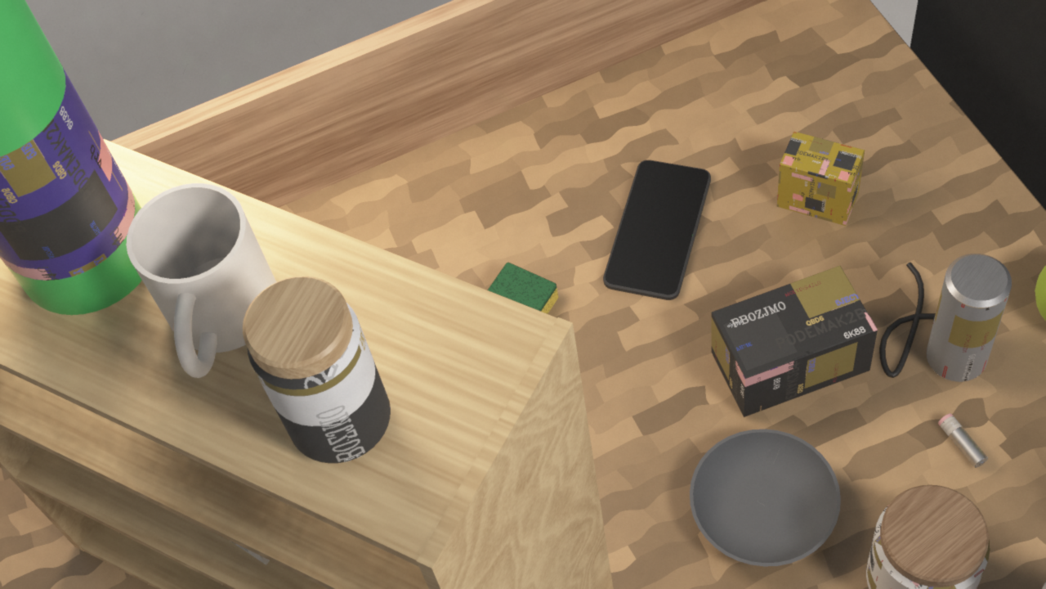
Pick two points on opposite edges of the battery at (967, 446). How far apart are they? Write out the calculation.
True size ≈ 5.1 cm
Edges: (943, 417), (982, 464)
Size in the image = √((982 - 943)² + (464 - 417)²) = 61 px
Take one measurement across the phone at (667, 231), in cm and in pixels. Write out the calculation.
True size ≈ 7.4 cm
Edges: (621, 219), (694, 239)
Size in the image = √((694 - 621)² + (239 - 219)²) = 76 px
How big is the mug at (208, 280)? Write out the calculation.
True size ≈ 10.2 cm
Edges: (165, 190), (240, 346)
Size in the image = √((240 - 165)² + (346 - 190)²) = 173 px
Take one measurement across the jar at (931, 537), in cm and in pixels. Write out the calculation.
True size ≈ 8.5 cm
Edges: (873, 537), (988, 537)
Size in the image = 988 - 873 = 115 px
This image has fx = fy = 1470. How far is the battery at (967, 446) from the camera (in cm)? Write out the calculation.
Distance = focal length × true size / size in the image = 1470 × 5.1 / 61 = 122.9 cm
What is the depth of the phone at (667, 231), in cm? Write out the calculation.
Distance = focal length × true size / size in the image = 1470 × 7.4 / 76 = 143.1 cm
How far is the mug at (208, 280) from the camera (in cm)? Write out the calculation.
Distance = focal length × true size / size in the image = 1470 × 10.2 / 173 = 86.7 cm
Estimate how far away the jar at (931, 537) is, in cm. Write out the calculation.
Distance = focal length × true size / size in the image = 1470 × 8.5 / 115 = 108.7 cm
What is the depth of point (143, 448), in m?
1.019
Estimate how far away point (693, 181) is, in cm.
144.5
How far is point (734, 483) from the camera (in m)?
1.274
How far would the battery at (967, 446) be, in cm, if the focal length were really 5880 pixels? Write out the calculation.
Distance = focal length × true size / size in the image = 5880 × 5.1 / 61 = 491.6 cm
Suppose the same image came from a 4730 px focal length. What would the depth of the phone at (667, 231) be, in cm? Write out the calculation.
Distance = focal length × true size / size in the image = 4730 × 7.4 / 76 = 460.6 cm
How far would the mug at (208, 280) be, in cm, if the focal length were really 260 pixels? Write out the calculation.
Distance = focal length × true size / size in the image = 260 × 10.2 / 173 = 15.3 cm
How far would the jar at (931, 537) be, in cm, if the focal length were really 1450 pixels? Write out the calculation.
Distance = focal length × true size / size in the image = 1450 × 8.5 / 115 = 107.2 cm
